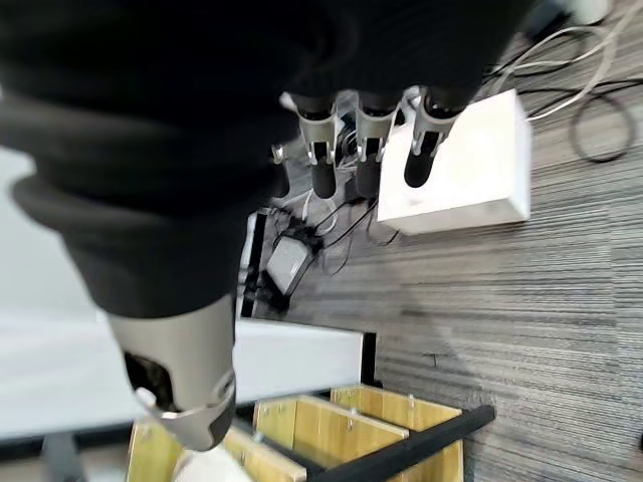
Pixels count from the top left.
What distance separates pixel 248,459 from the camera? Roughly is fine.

Pixel 248,459 sits about 32 centimeters away.

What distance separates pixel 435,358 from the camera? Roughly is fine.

Pixel 435,358 sits about 69 centimeters away.

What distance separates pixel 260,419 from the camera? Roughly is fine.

Pixel 260,419 sits about 49 centimeters away.

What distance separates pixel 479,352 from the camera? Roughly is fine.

Pixel 479,352 sits about 64 centimeters away.

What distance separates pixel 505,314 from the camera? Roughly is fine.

Pixel 505,314 sits about 62 centimeters away.

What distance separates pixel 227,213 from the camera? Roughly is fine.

Pixel 227,213 sits about 5 centimeters away.

